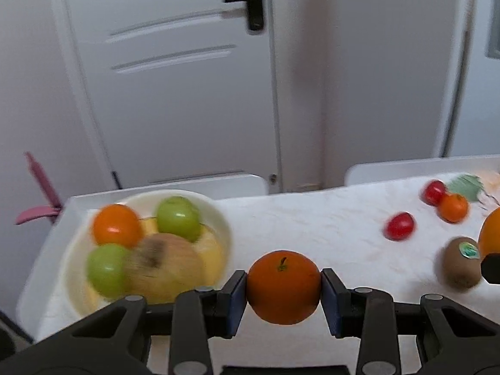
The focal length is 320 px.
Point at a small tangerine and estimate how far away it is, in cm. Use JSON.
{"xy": [283, 288], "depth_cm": 13.3}
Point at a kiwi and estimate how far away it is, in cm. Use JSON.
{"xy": [459, 263], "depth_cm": 27.7}
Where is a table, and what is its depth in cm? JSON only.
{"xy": [323, 221], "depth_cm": 37.6}
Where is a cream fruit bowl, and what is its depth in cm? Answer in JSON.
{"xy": [220, 226], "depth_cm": 34.6}
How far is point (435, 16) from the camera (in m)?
0.395
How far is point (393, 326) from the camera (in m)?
0.079
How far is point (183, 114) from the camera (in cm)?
120.9
